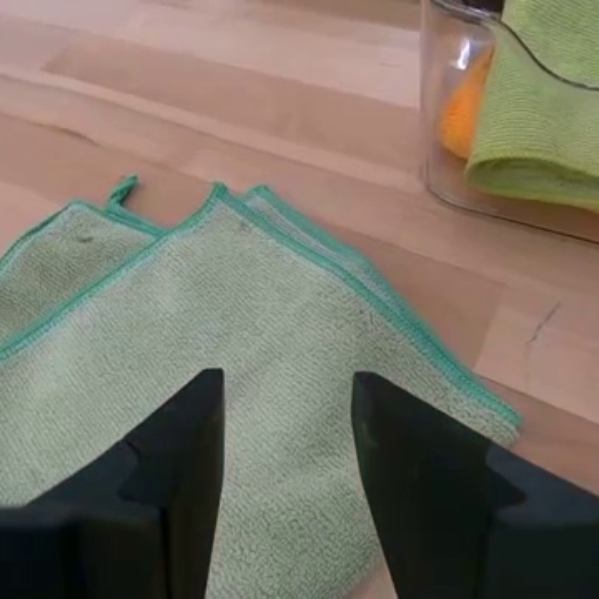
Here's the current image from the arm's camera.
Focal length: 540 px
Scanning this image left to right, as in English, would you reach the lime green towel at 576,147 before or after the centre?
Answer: After
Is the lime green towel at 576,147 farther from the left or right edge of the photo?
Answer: Left
